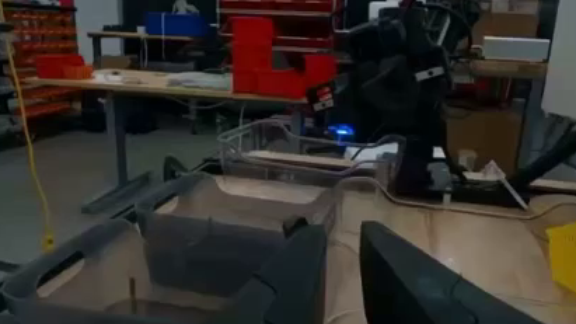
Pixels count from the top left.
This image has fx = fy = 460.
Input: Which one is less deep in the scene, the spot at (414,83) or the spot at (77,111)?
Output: The spot at (414,83).
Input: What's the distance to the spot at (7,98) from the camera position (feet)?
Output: About 14.4 ft.
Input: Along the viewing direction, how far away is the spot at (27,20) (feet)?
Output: About 14.4 ft.
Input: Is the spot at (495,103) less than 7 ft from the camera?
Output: No.
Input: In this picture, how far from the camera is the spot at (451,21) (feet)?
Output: About 2.5 ft.
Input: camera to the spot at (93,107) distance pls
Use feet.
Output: About 16.6 ft.
